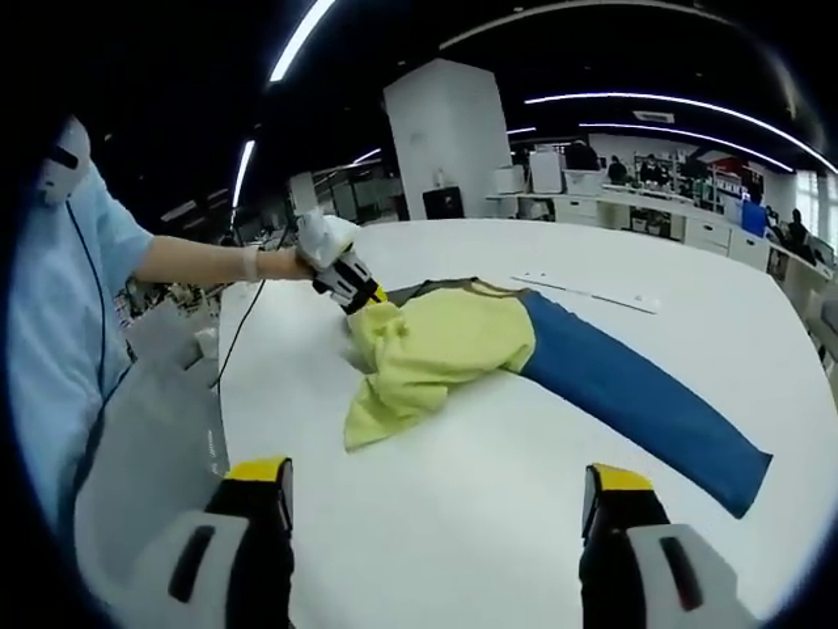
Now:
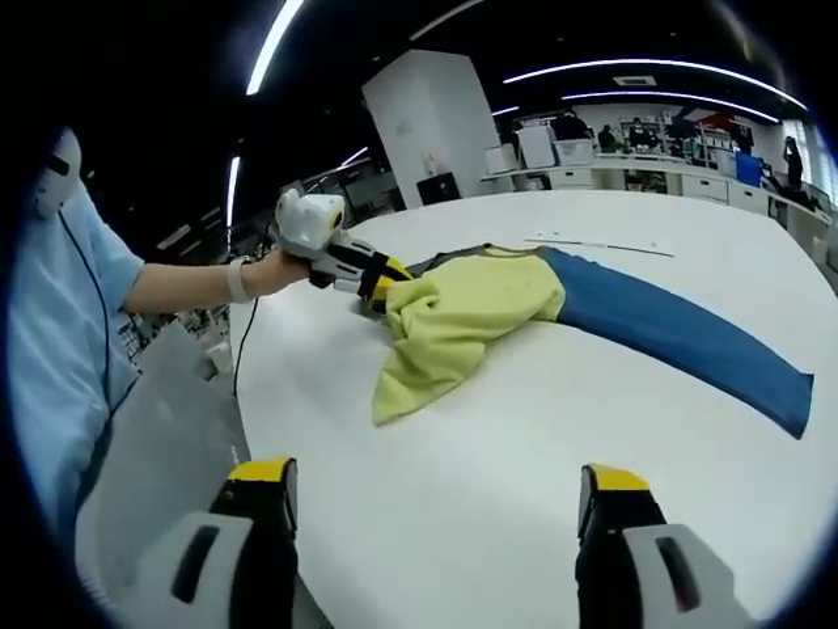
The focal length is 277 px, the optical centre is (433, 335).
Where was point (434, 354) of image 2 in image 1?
[400, 393]
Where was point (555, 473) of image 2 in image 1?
[486, 519]
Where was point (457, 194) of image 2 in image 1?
[461, 210]
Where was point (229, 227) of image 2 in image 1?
[234, 208]
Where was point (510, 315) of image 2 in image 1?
[477, 362]
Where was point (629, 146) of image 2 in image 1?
[639, 180]
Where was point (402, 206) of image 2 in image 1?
[406, 215]
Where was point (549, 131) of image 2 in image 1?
[560, 158]
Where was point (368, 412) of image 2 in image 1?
[340, 433]
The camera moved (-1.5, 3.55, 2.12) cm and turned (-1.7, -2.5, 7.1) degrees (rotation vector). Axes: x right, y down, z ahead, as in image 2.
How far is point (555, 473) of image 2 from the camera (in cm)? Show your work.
Same point in image 1: (486, 519)
Lens distortion: too large to triangulate
Estimated depth ~ 14.4 cm
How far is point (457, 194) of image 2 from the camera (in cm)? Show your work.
Same point in image 1: (461, 210)
Lens distortion: too large to triangulate
Estimated depth ~ 251.9 cm
